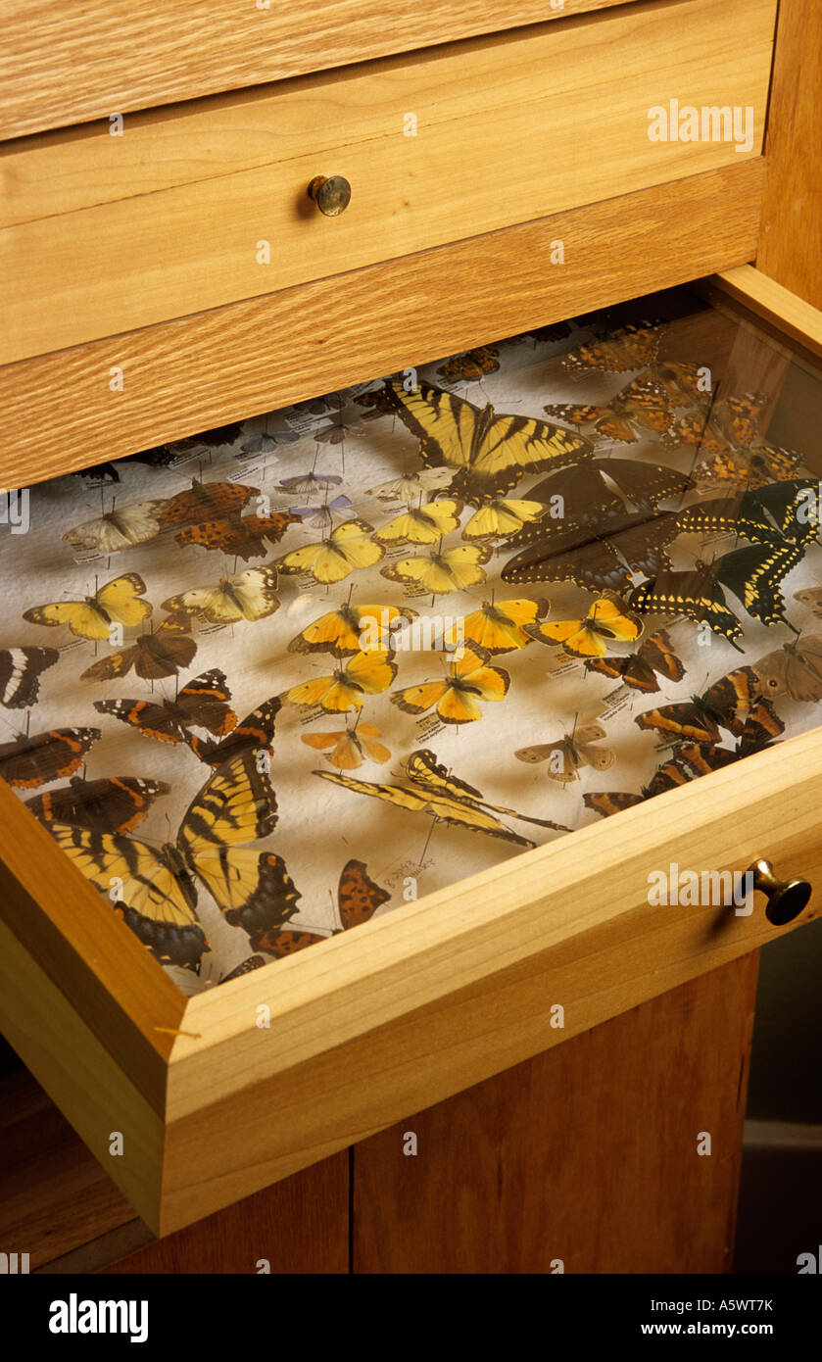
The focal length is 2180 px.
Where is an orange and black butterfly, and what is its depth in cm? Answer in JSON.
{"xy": [716, 711], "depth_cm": 86.8}
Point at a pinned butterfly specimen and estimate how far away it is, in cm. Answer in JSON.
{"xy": [193, 865], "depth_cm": 80.3}
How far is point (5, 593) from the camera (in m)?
0.93
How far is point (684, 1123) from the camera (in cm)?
119.4
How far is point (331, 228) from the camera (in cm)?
95.6
